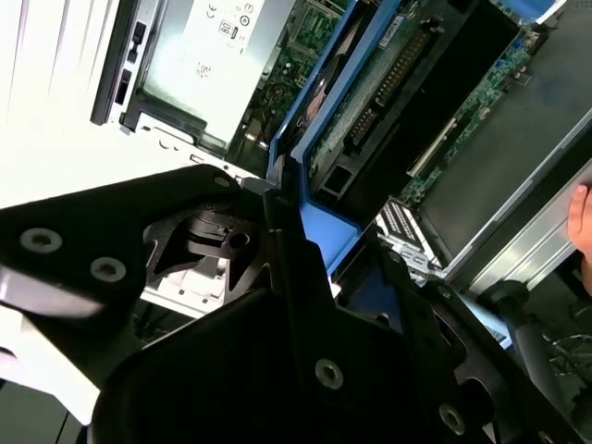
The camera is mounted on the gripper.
Estimate the camera's range to the spot at pixel (508, 94).
(1) 59.3 centimetres (2) 19.3 centimetres (3) 40.8 centimetres (4) 28.0 centimetres
Answer: (3) 40.8 centimetres
Which one's further back, the spot at pixel (53, 348) or the spot at pixel (230, 270)?
(1) the spot at pixel (230, 270) (2) the spot at pixel (53, 348)
Answer: (1) the spot at pixel (230, 270)
Need to know the nearer one: the spot at pixel (198, 162) or the spot at pixel (463, 225).
(1) the spot at pixel (463, 225) (2) the spot at pixel (198, 162)
Answer: (2) the spot at pixel (198, 162)
Quick one: depth of the spot at pixel (55, 376)?
(1) 3.9 centimetres (2) 6.6 centimetres
Answer: (2) 6.6 centimetres
From where this photo was taken, how far away is the spot at pixel (68, 260)?
(1) 38.4 centimetres (2) 21.3 centimetres (3) 6.5 centimetres (4) 11.8 centimetres
Answer: (3) 6.5 centimetres
